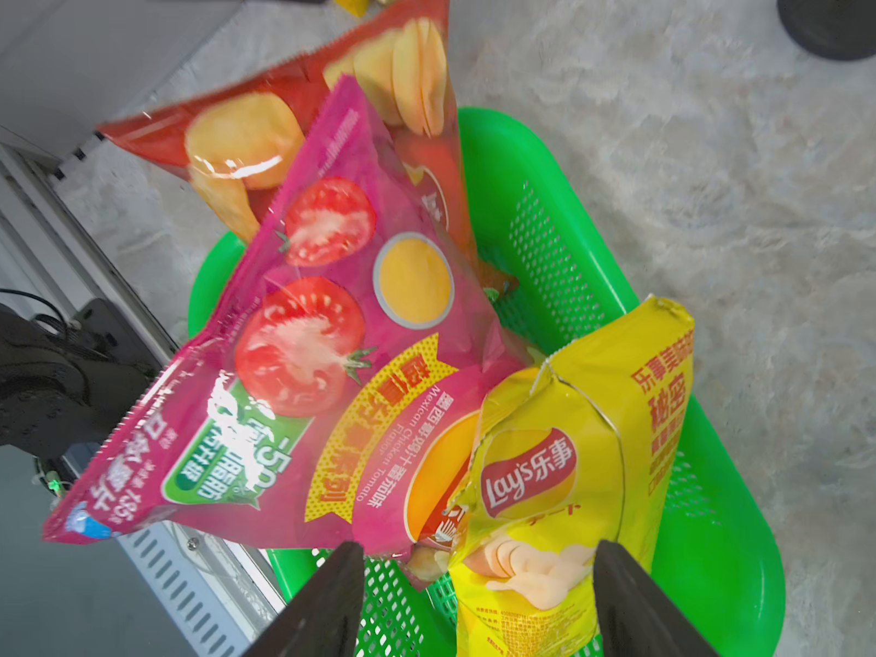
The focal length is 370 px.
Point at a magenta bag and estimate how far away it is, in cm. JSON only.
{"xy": [277, 443], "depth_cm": 15.6}
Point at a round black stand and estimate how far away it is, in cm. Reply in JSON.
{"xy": [842, 30], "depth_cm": 32.8}
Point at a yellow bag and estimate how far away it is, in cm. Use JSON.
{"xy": [565, 484], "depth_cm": 14.8}
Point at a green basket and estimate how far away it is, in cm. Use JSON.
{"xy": [719, 564], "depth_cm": 23.0}
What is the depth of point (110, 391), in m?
0.294
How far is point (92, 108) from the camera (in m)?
0.433
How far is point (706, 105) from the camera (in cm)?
34.8
